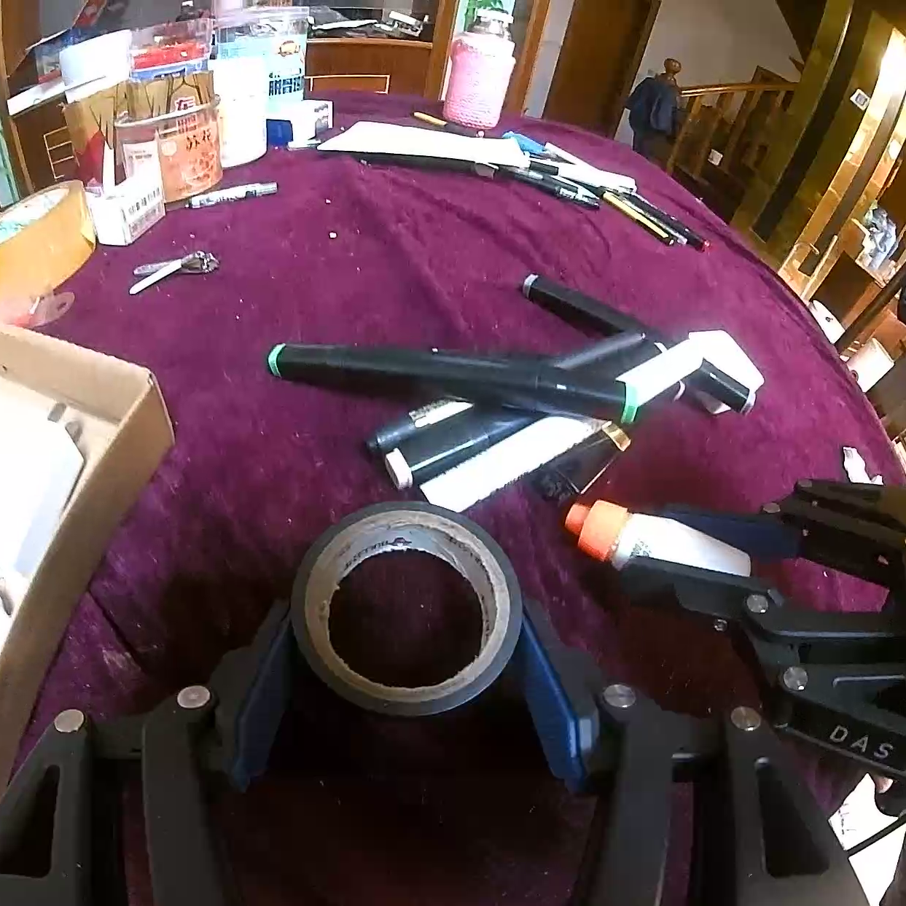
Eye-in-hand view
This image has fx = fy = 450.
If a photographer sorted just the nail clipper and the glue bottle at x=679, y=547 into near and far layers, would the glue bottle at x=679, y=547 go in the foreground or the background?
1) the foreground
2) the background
1
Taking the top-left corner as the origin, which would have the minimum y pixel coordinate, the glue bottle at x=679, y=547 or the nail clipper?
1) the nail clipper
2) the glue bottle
1
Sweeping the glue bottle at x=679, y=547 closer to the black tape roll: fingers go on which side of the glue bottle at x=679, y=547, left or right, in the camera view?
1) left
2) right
2
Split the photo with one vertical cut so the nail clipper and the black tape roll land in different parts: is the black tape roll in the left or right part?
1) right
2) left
1
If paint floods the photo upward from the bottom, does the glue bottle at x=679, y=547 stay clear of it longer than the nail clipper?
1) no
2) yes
1
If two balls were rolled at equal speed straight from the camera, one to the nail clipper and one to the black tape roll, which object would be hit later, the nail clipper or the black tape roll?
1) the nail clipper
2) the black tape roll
1
